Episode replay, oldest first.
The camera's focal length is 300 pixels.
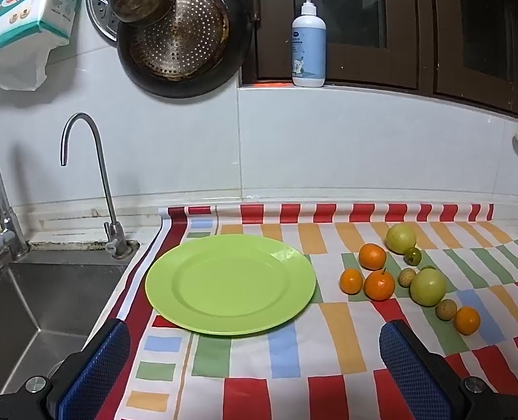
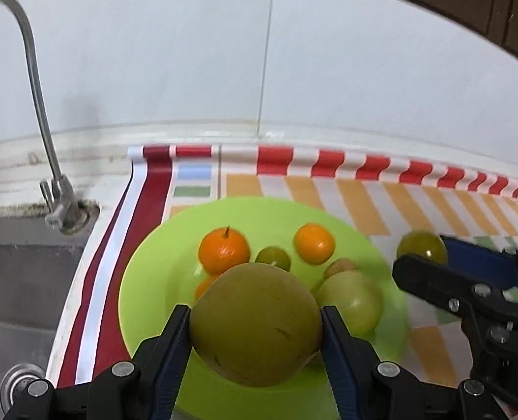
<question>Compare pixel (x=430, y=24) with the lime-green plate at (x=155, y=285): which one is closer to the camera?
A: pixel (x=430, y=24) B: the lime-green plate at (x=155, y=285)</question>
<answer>B</answer>
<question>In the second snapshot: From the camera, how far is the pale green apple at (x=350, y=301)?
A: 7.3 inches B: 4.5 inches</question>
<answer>A</answer>
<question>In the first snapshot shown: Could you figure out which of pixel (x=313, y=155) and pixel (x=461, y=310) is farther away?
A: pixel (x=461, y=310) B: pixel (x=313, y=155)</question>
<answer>B</answer>
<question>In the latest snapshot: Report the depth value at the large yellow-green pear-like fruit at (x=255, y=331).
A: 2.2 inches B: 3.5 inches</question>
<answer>B</answer>
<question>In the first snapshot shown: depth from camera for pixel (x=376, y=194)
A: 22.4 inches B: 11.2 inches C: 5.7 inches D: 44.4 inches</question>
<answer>A</answer>
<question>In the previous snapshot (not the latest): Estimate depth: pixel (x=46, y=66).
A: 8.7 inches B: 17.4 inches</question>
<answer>B</answer>
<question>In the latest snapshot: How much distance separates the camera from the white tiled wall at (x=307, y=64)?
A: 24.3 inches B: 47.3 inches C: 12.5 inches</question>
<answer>C</answer>
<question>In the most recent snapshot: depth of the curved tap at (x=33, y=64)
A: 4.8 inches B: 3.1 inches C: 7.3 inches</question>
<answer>C</answer>
